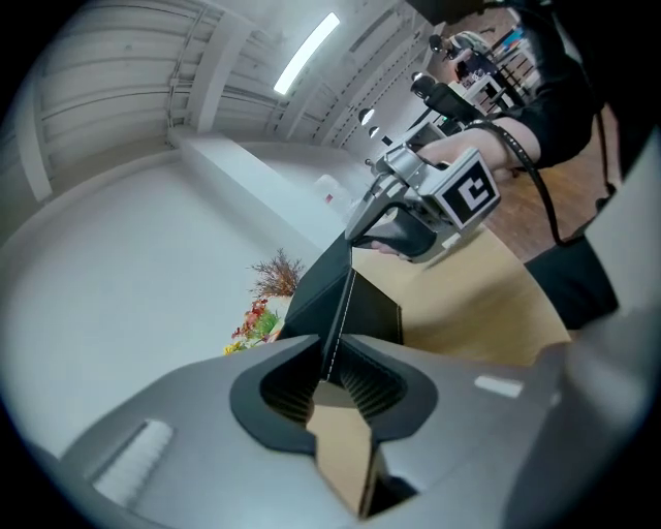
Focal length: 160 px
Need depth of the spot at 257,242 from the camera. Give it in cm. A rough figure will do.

Approx. 114 centimetres

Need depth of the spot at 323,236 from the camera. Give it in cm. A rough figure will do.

Approx. 122 centimetres

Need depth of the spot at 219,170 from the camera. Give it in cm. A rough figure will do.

Approx. 97 centimetres

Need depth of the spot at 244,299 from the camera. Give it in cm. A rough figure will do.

Approx. 88 centimetres

